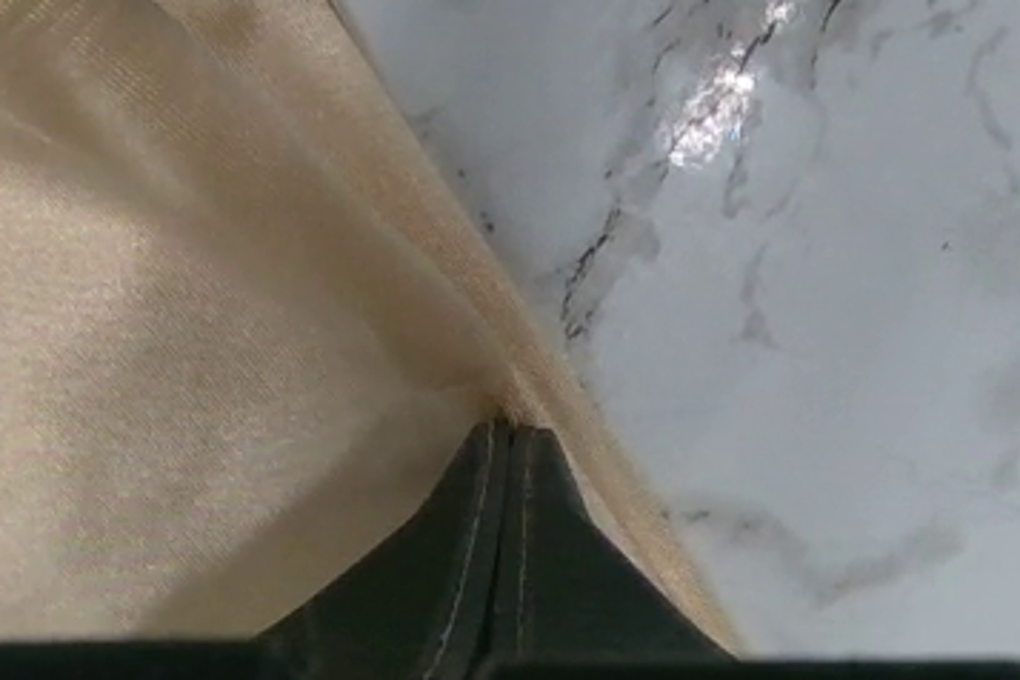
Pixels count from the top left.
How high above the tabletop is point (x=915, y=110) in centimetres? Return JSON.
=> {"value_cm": 0.0}
